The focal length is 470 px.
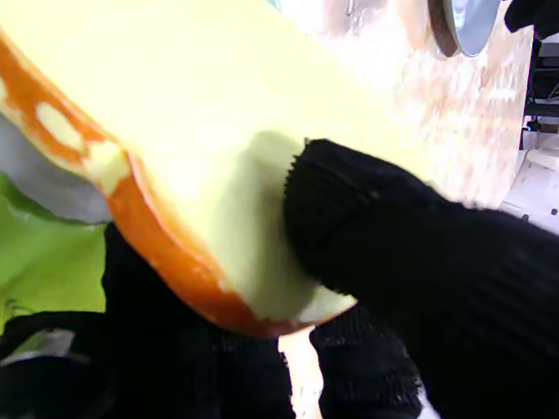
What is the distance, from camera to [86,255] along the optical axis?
0.14m

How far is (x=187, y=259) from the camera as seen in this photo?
7.4 centimetres

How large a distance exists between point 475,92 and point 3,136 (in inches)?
20.58

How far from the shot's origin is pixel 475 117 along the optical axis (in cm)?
55.8

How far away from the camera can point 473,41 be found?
435 millimetres

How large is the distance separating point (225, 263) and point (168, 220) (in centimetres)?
1.1

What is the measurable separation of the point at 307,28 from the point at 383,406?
21.3 centimetres

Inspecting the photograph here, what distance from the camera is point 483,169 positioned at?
63.9cm

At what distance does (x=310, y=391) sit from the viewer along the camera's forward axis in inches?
13.92

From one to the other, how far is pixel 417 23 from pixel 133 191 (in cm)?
36.1

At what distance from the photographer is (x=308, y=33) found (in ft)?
0.87

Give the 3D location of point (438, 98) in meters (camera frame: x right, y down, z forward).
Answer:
(0.151, -0.106, 0.447)

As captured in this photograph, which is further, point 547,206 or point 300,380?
point 547,206

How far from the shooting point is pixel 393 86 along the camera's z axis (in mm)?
364

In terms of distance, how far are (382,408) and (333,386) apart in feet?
0.04

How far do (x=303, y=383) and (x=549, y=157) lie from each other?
73.9 cm

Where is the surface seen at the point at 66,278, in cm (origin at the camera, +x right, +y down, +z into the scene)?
(-6.3, 2.1, 13.8)

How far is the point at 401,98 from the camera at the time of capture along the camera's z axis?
1.256 ft

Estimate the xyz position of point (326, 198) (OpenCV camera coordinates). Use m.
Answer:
(0.007, -0.002, 0.072)
